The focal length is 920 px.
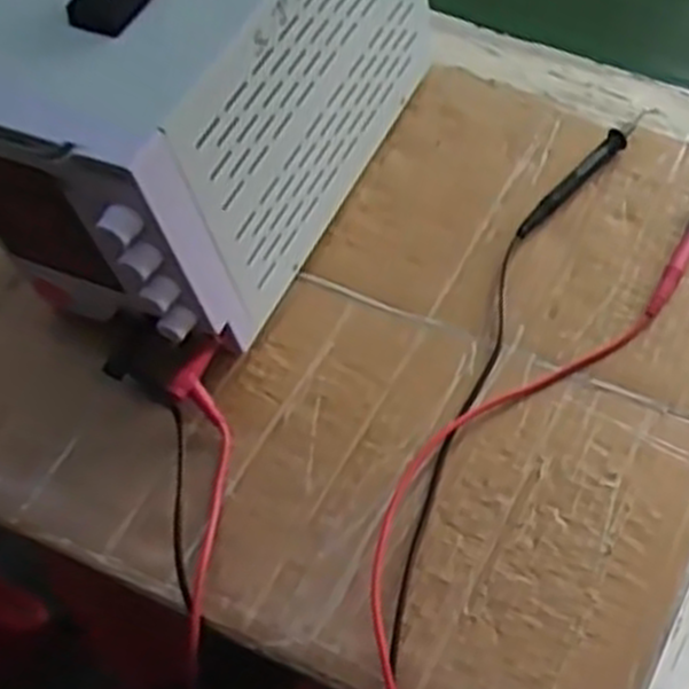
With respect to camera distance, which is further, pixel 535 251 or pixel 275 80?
pixel 535 251

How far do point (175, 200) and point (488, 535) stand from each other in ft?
0.687

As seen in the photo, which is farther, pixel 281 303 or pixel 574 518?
pixel 281 303

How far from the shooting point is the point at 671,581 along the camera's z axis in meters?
0.410

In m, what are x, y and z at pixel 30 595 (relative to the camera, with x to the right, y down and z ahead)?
(-0.389, 0.325, 1.244)

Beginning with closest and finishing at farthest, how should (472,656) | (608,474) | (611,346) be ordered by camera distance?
1. (472,656)
2. (608,474)
3. (611,346)

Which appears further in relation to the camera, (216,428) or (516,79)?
(516,79)

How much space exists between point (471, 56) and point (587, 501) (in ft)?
1.134

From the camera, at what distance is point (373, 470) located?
475 millimetres

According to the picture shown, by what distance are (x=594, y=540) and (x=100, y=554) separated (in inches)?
9.55

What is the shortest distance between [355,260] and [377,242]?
18 millimetres

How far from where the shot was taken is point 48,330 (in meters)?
0.565

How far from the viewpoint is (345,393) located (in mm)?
506

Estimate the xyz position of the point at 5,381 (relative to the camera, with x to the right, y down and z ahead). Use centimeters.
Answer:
(-17.9, 2.4, 55.1)

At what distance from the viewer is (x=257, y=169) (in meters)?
0.491

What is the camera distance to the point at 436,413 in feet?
1.600

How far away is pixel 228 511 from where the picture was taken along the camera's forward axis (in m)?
0.476

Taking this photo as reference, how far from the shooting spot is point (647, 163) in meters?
0.565

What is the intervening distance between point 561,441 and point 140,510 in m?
0.215

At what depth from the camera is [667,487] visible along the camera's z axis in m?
0.438

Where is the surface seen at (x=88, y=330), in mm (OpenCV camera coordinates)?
(-137, -4, 559)

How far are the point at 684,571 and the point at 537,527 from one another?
7.5cm

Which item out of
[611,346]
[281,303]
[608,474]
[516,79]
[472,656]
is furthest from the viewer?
[516,79]
